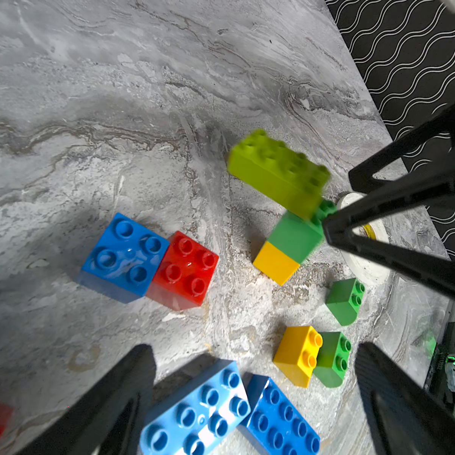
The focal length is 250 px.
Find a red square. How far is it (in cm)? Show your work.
Location: (181, 281)
Edges: (160, 264), (209, 284)
Size in pixels = √((209 − 160)² + (284 − 264)²) = 53 px
Actual size ≈ 3.0 cm
Distance from the camera = focal length × actual size / size in pixels = 250 × 3.0 / 53 = 14.2 cm
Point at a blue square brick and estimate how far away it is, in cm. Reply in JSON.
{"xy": [125, 258], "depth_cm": 13.0}
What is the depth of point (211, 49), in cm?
28.7
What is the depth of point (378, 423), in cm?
8.2
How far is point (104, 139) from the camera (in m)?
0.182
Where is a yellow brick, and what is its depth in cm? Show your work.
Location: (295, 359)
Edges: (279, 346), (316, 360)
Size in pixels = √((316 − 279)² + (360 − 346)²) = 40 px
Actual size ≈ 3.1 cm
Distance from the camera = focal length × actual size / size in pixels = 250 × 3.1 / 40 = 19.4 cm
